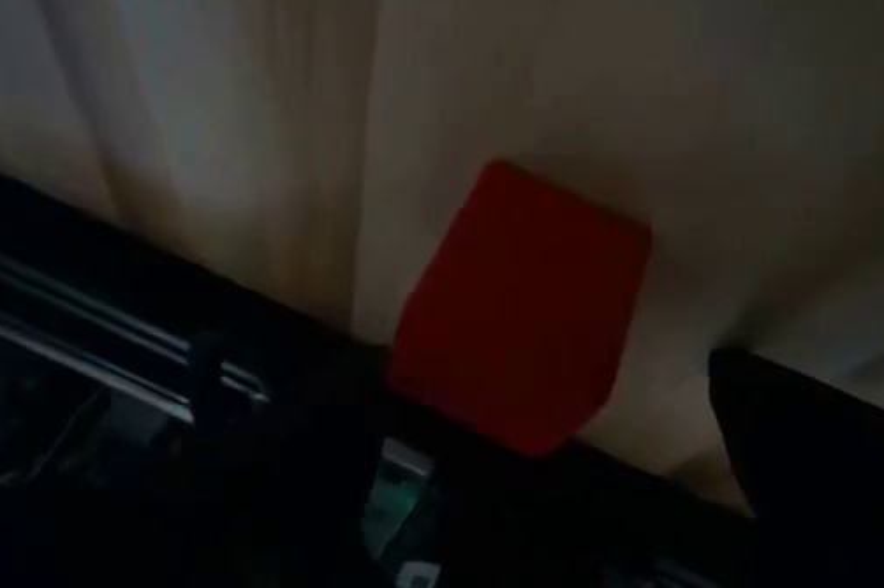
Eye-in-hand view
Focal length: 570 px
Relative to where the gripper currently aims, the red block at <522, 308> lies 0.8 centimetres to the left and 2.4 centimetres up.
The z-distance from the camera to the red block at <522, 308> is 7.9 centimetres.
